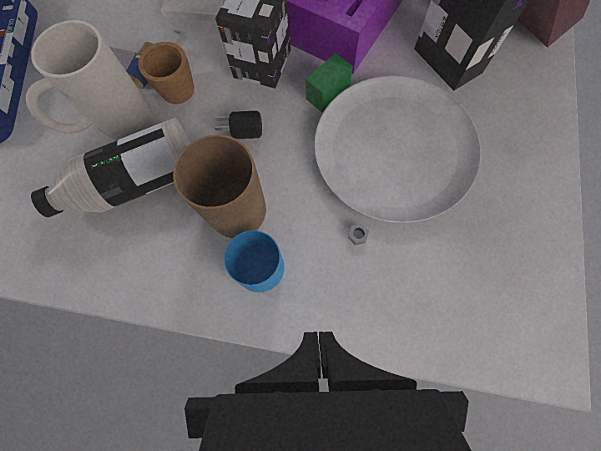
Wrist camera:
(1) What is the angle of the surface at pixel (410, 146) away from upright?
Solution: 90 degrees
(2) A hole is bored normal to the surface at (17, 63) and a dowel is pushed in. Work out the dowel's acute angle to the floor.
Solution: 0 degrees
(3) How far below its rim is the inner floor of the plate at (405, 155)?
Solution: 12 millimeters
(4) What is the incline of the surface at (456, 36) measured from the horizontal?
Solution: 90 degrees
